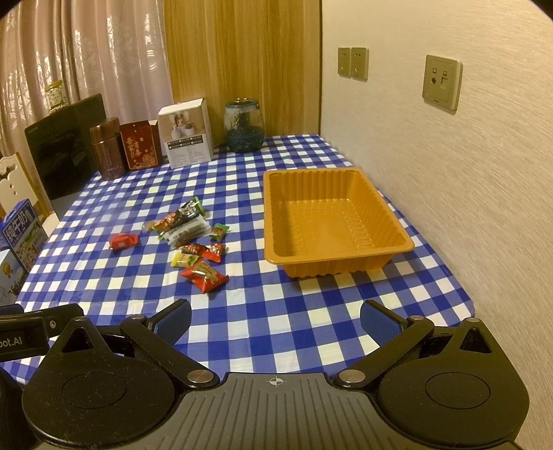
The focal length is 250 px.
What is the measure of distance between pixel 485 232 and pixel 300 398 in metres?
0.388

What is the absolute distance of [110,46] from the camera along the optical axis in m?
1.028

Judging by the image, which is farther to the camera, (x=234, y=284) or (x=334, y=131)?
(x=334, y=131)

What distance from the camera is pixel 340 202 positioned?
544 mm

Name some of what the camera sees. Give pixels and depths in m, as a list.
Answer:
- orange tray (332, 222): 0.491 m

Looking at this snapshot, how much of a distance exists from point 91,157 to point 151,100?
79.5 centimetres

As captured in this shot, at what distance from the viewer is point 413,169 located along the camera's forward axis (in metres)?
0.440

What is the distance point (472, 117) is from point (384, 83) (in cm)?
25.7

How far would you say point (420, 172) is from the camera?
0.423 m

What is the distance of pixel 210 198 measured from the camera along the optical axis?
58.2 cm

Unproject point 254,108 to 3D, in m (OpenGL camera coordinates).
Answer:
(-0.063, 0.390, -0.700)

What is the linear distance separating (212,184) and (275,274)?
0.347 m

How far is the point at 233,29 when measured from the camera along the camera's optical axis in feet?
1.982

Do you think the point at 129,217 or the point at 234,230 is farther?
the point at 129,217

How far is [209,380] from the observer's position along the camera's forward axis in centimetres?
5.5

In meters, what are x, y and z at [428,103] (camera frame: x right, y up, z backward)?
(0.268, 0.237, -0.349)

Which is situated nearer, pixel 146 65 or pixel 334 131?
pixel 334 131

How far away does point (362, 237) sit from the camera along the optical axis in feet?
1.480
